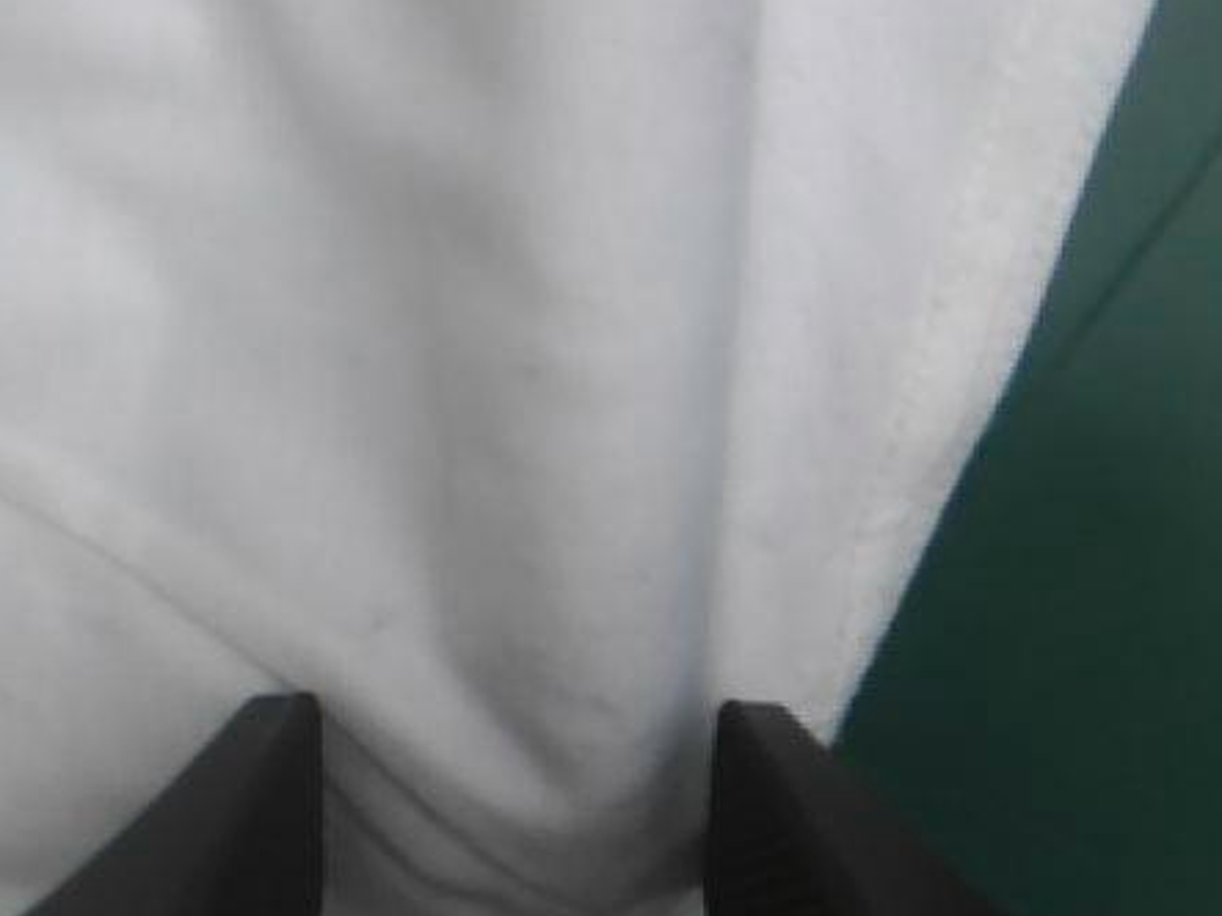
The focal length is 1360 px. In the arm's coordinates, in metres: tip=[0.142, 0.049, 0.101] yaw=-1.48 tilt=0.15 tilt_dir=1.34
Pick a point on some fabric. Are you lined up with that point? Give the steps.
Fabric: pixel (15, 379)
Going straight down, the gripper lands at: (519, 776)
Gap right in the picture ≈ -0.051 m
Gap up in the picture ≈ 0.032 m
Picture right, in the arm's axes = (cos(yaw), sin(yaw)) = (cos(-1.48), sin(-1.48)) = (0.091, -0.996)
Picture up, in the arm's axes = (-sin(yaw), cos(yaw)) = (0.996, 0.091)
Move = gap right × picture right + gap up × picture up = -0.051 × (0.091, -0.996) + 0.032 × (0.996, 0.091) = (0.027, 0.054) m
New position = tip + move = (0.142, 0.049) + (0.027, 0.054) = (0.169, 0.103) m
Distance to move = √(0.027² + 0.054²) = 0.060 m
Lined up (within 0.02 m)? 0.060 ≥ 0.02, so no
